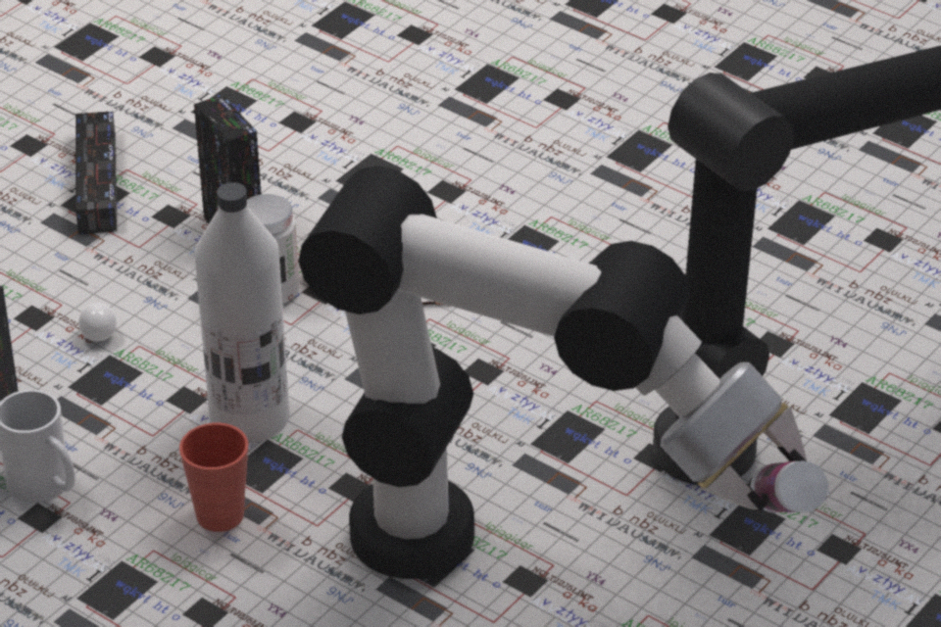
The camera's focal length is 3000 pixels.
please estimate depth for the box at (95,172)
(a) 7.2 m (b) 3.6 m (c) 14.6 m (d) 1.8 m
b

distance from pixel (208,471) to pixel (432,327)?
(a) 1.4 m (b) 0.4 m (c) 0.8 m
b

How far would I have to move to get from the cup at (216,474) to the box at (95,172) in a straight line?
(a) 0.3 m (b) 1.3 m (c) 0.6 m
c

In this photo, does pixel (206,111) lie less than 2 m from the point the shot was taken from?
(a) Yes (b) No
b

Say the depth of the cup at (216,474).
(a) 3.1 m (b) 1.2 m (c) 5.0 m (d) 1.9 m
a

